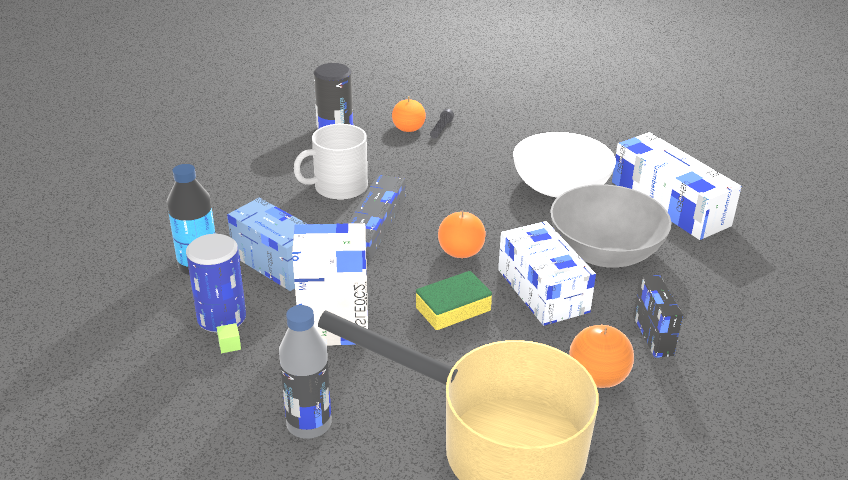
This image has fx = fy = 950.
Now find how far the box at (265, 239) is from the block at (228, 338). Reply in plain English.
The actual distance between the block at (228, 338) and the box at (265, 239) is close to 0.5 feet.
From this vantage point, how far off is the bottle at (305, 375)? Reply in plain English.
Relative to the camera, the bottle at (305, 375) sits at a depth of 3.5 feet.
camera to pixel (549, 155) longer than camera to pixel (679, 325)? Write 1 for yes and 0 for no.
1
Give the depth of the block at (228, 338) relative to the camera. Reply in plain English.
The camera is separated from the block at (228, 338) by 4.0 feet.
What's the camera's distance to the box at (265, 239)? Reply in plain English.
Relative to the camera, the box at (265, 239) sits at a depth of 4.4 feet.
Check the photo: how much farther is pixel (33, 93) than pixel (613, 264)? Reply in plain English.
Pixel (33, 93) is farther from the camera than pixel (613, 264) by 1.6 feet.
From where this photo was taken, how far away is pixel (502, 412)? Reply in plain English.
The depth of pixel (502, 412) is 3.8 feet.
